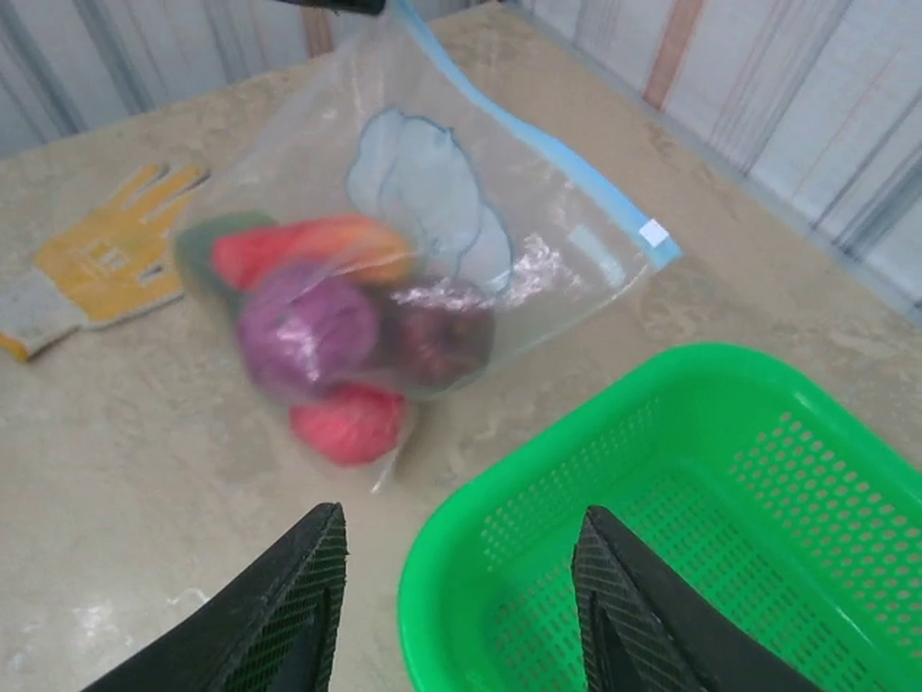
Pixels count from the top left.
> Seen through the front of a slide of this image, which side holds the yellow glove, left or right?
left
> To move the yellow glove off the picture by the shortest route, should it be slid right or left?
left
